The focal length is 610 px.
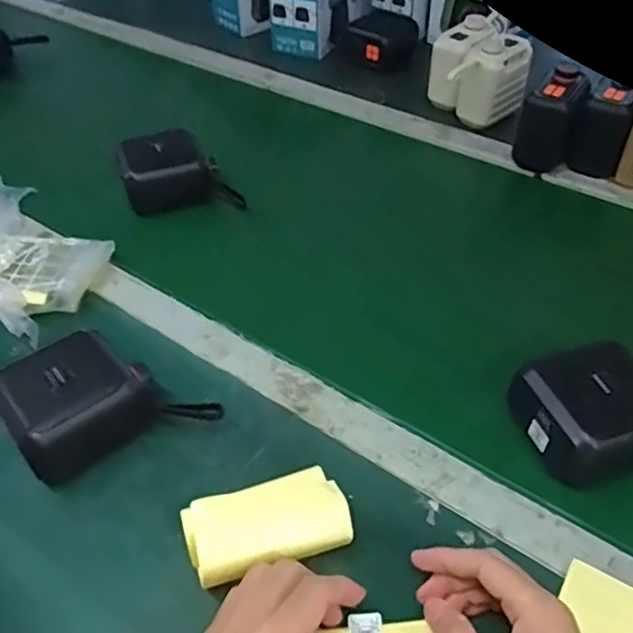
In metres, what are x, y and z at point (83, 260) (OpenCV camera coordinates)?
(-0.219, -0.053, 0.578)

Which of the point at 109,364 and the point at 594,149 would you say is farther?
the point at 594,149

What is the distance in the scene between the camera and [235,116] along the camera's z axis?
1.087 metres

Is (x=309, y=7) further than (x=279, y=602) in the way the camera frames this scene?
Yes

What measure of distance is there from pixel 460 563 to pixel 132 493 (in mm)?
229

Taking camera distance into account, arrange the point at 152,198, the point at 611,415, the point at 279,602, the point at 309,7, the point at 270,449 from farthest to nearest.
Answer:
the point at 309,7, the point at 152,198, the point at 270,449, the point at 611,415, the point at 279,602

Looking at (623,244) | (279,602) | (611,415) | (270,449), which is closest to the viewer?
(279,602)

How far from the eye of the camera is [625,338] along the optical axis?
79.1 centimetres

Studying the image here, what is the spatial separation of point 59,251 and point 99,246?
37mm

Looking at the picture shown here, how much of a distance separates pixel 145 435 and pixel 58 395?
0.225 feet

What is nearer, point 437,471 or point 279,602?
point 279,602

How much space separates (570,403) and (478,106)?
458 millimetres

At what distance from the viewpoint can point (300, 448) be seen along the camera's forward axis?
0.464m

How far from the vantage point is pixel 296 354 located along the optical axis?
3.012ft

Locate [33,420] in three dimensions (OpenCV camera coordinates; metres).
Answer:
(-0.192, 0.070, 0.416)

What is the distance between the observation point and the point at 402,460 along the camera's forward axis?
45.2 centimetres

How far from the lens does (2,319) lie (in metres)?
0.536

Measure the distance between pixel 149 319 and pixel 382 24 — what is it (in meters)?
0.631

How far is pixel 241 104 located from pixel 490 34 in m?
0.469

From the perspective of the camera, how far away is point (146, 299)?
577mm

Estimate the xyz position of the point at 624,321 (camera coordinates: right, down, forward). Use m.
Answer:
(0.397, 0.006, 0.791)

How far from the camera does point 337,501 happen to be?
1.303ft

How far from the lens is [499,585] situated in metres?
0.330
